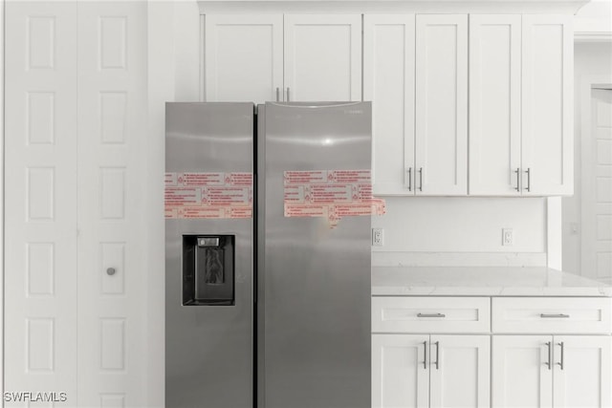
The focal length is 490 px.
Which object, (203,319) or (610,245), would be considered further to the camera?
(610,245)

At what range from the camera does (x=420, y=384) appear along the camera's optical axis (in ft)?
7.96

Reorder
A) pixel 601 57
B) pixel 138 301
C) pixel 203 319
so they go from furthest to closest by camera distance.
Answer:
pixel 601 57
pixel 138 301
pixel 203 319

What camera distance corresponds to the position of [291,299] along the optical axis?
2207mm

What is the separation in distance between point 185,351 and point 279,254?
0.61m

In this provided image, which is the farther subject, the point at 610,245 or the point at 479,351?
the point at 610,245

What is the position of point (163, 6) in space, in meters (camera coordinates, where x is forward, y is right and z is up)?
(2.48, -0.73, 1.01)

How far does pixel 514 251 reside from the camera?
3.04m

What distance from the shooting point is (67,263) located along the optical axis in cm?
265

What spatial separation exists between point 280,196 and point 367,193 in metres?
0.39

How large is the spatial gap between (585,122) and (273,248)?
8.31 feet

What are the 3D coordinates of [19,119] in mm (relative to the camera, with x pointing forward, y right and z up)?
(2646, -1554, 457)

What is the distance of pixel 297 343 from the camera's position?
7.27 feet

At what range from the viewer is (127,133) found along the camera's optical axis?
2641 millimetres

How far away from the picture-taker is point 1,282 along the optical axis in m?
2.64

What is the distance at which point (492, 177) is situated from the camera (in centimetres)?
273

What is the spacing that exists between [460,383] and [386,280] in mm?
616

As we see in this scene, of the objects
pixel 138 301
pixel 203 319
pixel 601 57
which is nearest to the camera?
pixel 203 319

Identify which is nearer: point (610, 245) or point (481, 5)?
point (481, 5)

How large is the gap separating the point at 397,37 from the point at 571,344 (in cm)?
184

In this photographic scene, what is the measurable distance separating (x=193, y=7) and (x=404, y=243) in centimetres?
185

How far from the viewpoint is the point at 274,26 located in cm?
273

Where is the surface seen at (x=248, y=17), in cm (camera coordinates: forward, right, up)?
(274, -33, 105)
